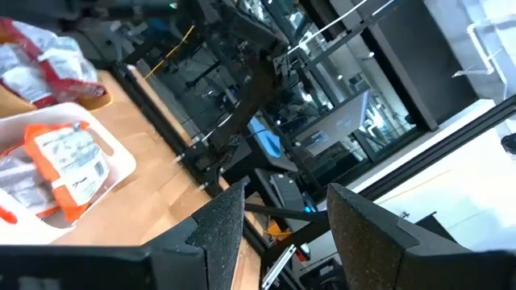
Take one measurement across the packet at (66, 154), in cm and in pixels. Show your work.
Real size ≈ 10.1 cm
Edges: (49, 125), (92, 196)
Size in the image = √((92 − 49)² + (196 − 125)²) = 83 px
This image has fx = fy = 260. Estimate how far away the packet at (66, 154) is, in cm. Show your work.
Distance from the camera = focal length × real size ÷ size in the image = 260 × 10.1 ÷ 83 = 31.6 cm
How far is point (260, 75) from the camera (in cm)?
61.2
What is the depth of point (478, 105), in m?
2.956
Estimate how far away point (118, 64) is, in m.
0.740
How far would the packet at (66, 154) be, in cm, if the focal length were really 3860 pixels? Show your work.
Distance from the camera = focal length × real size ÷ size in the image = 3860 × 10.1 ÷ 83 = 469.7 cm
